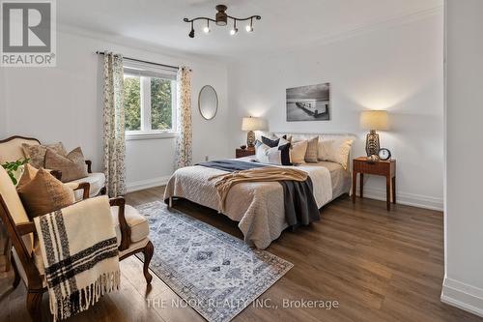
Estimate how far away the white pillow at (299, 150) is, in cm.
380.1
